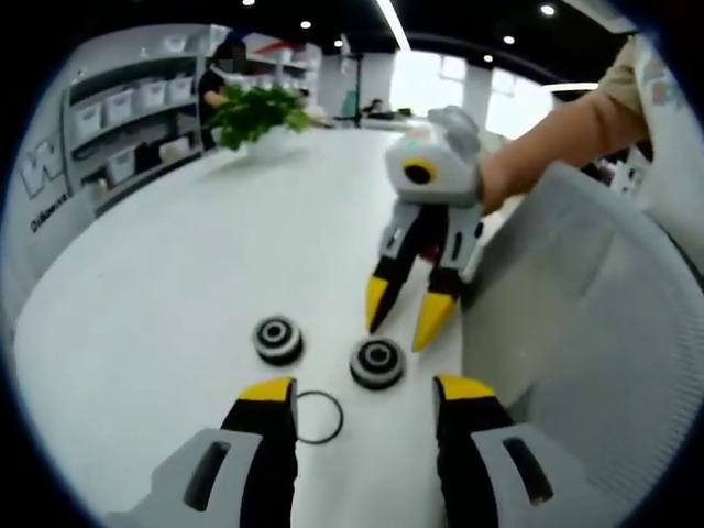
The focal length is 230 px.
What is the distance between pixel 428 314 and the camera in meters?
0.172

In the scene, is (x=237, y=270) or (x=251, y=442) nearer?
(x=251, y=442)

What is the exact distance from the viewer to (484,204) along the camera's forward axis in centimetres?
21.2

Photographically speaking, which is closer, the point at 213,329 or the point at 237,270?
the point at 213,329

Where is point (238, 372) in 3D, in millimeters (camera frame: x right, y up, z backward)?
(-106, -89, -169)

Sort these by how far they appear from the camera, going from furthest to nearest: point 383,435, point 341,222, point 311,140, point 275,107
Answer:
point 311,140 → point 275,107 → point 341,222 → point 383,435

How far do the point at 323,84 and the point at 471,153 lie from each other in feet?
16.911

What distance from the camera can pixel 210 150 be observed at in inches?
44.83

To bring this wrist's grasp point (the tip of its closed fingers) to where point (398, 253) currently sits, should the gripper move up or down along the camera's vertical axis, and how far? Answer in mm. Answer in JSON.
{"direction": "up", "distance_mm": 73}

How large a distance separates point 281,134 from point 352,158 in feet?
0.881

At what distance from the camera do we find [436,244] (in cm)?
23.0

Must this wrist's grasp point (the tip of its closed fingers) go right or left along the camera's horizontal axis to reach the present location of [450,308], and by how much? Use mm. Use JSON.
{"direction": "right", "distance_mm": 67}

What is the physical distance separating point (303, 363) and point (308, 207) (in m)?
0.303

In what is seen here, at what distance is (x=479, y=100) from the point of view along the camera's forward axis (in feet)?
11.101

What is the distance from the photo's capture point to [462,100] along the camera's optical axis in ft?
11.452

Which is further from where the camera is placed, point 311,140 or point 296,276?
point 311,140

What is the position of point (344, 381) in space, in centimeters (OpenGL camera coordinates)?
(-1.2, -9.0, -17.4)

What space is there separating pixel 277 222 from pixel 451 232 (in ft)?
0.933

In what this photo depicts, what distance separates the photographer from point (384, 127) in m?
2.803

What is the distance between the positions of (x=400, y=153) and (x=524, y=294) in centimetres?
18.6

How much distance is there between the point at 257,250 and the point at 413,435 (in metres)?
0.289

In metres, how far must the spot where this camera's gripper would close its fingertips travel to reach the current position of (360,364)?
0.053

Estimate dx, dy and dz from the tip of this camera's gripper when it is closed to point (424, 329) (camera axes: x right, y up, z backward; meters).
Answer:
(0.046, 0.013, -0.055)

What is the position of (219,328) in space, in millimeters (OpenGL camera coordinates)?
(-142, -59, -201)

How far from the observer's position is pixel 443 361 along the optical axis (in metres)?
0.189

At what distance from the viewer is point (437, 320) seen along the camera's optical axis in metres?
0.168

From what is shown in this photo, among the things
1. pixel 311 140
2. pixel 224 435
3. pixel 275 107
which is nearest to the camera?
pixel 224 435
